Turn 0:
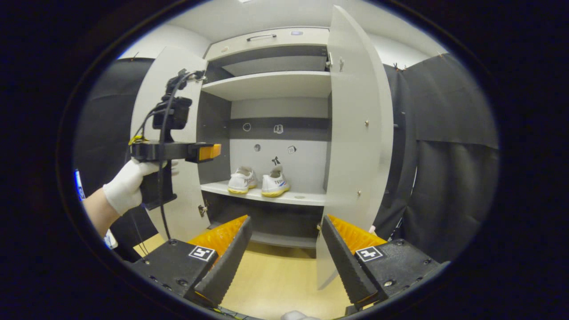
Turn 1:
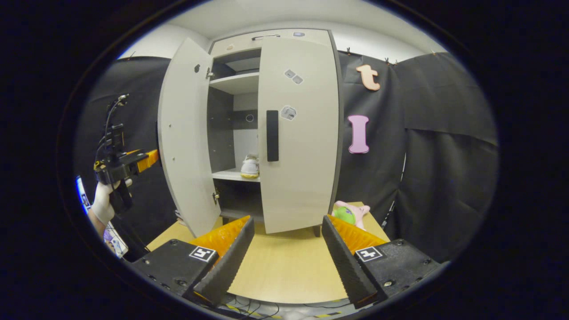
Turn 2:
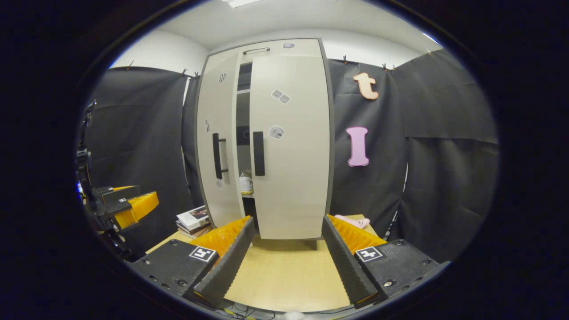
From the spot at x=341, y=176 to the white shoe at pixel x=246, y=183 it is 25 inches.
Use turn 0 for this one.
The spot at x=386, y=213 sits 30 inches from the camera.
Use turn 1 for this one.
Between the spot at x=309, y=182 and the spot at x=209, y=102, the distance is 18 inches.
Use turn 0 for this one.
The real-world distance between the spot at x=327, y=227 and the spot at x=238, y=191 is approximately 13 inches.
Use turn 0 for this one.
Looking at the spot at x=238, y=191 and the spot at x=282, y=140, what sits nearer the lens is the spot at x=238, y=191.
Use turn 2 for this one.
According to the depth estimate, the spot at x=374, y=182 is 32 inches from the camera.
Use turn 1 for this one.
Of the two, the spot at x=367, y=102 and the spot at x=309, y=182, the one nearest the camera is the spot at x=309, y=182.
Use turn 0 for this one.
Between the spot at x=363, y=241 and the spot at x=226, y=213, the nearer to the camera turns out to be the spot at x=363, y=241.
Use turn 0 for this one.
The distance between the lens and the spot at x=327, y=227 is 5 inches.
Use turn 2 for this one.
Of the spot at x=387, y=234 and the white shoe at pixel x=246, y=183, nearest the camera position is the white shoe at pixel x=246, y=183.
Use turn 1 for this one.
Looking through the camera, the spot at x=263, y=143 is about 13 inches away.
